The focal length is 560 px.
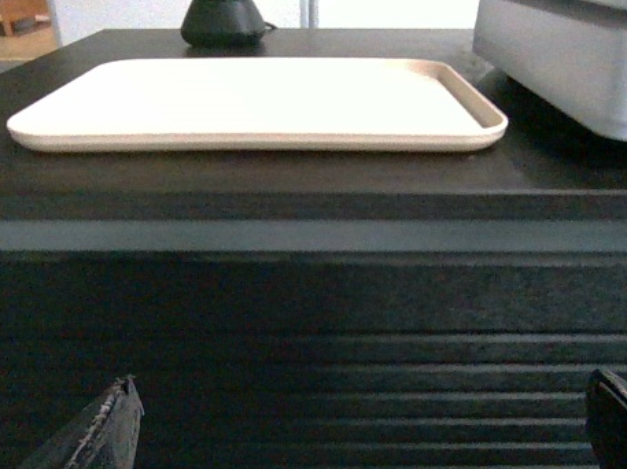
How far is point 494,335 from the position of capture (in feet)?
1.051

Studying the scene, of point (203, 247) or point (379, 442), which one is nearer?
point (203, 247)

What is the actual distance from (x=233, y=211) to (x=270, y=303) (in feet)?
0.184

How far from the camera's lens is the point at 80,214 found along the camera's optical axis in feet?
0.972

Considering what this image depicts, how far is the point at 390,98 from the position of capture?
0.448m

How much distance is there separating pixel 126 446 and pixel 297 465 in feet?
0.971

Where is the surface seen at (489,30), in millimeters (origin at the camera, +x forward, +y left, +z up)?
(498, -154, 179)

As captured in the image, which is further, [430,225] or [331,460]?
[331,460]

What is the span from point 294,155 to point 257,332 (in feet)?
0.356

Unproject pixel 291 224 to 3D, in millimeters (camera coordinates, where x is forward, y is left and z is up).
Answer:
(297, 12, 5)

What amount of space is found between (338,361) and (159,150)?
0.169 meters

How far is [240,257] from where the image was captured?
0.301m

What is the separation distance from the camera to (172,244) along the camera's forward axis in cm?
30.3

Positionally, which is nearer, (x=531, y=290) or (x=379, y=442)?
(x=531, y=290)

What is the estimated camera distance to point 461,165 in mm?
322

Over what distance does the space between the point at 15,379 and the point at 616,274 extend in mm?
360

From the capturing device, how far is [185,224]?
0.977ft

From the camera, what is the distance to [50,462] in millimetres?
74

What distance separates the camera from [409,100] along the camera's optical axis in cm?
44.4

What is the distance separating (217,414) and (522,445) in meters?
0.201

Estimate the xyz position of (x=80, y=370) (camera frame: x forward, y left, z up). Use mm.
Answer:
(331, 142, -83)
